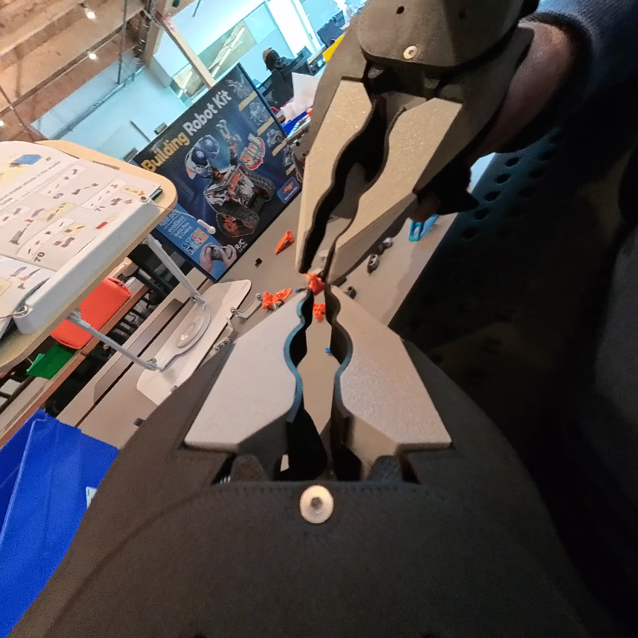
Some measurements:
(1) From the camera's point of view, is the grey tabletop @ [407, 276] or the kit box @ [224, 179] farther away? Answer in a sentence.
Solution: That would be the kit box.
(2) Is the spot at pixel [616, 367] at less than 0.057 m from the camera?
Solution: No.
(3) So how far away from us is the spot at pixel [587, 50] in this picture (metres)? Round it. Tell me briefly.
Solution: Looks like 0.14 m.
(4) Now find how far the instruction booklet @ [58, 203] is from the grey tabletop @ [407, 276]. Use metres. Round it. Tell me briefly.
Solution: Around 0.44 m.
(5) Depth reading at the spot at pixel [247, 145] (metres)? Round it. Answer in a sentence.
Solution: I'd estimate 0.51 m.
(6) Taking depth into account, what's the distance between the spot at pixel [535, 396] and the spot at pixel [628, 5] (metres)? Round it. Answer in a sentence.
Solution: It's about 0.21 m.
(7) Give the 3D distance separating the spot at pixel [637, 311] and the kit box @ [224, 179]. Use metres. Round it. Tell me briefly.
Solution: Best guess: 0.56 m.
